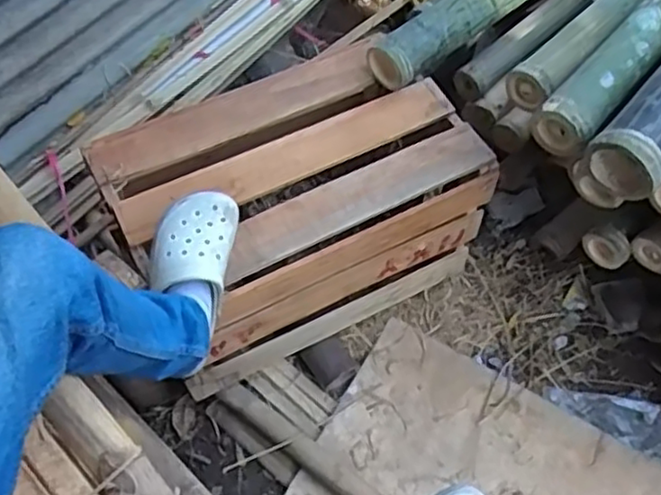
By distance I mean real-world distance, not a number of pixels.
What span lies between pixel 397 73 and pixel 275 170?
0.265 m

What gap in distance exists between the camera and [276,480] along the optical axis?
123.2 cm

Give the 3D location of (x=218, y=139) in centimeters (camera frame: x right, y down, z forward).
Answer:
(-18.7, -17.9, 114.6)

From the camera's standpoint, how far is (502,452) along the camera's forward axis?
4.116ft

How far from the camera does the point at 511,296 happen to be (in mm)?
1401

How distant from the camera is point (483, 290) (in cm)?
140.1

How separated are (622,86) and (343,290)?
21.35 inches

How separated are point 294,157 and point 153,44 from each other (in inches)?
24.87

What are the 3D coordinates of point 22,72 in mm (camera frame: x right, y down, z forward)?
(-626, -355, 1396)

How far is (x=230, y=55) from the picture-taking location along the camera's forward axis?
5.022ft

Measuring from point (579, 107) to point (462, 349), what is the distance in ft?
1.963

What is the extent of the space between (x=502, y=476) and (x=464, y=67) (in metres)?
0.751

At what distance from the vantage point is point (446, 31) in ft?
3.738

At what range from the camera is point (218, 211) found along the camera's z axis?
36.98 inches

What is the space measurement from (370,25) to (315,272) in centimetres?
69.4

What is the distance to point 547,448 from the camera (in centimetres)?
126.0

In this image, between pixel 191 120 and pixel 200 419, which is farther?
pixel 200 419

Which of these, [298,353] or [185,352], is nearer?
[185,352]

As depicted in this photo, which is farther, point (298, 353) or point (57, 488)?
point (298, 353)

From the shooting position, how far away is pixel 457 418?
1.275m

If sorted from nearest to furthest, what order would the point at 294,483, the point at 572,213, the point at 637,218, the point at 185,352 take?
1. the point at 185,352
2. the point at 637,218
3. the point at 294,483
4. the point at 572,213

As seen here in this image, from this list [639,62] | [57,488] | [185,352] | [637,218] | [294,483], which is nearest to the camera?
[57,488]

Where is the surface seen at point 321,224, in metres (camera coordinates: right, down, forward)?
(-0.013, -0.035, 1.042)
